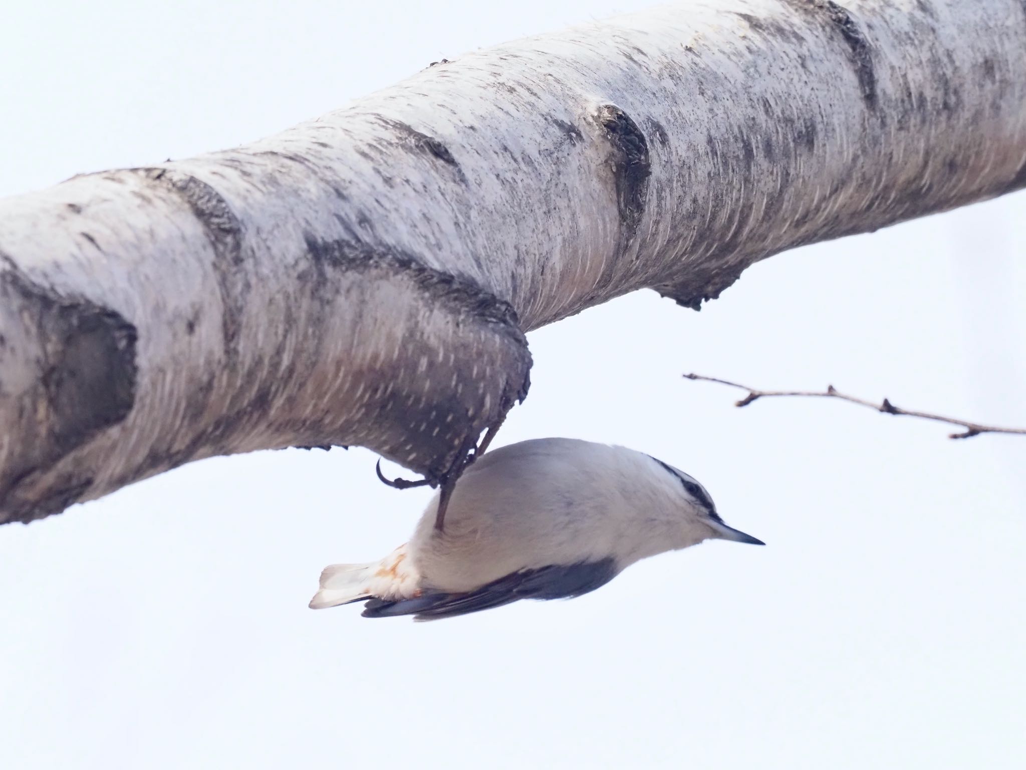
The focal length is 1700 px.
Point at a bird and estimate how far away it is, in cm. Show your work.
Location: (531, 533)
Edge pixels: (310, 601), (701, 487)
Size in the image = √((701 − 310)² + (601 − 487)²) = 407 px
Physical size ≈ 11.8 cm
Distance from the camera = focal length × physical size / size in the image = 1700 × 11.8 / 407 = 49.3 cm
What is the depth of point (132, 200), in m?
0.318
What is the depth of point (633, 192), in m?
0.405
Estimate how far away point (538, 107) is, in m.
0.394
